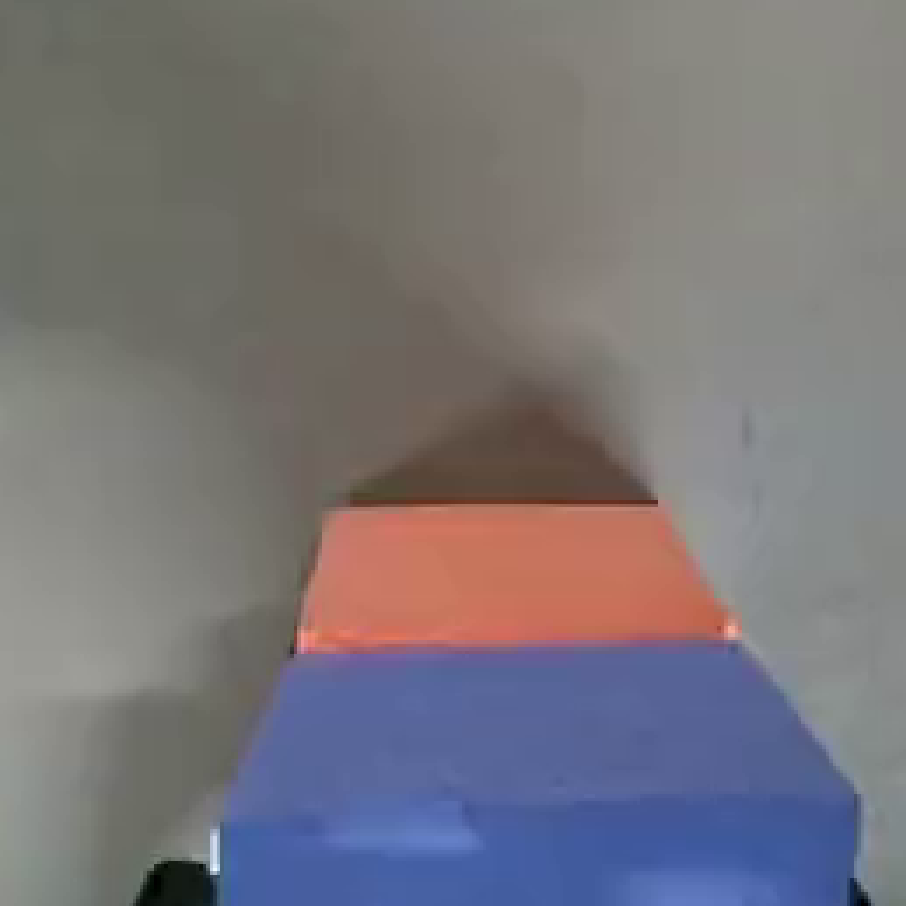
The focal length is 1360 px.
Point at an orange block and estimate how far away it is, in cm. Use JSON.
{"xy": [522, 575], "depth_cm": 20.4}
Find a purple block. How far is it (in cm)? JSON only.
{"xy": [536, 900], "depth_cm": 12.0}
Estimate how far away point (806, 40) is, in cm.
23.1
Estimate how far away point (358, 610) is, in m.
0.184
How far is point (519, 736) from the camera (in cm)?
13.8
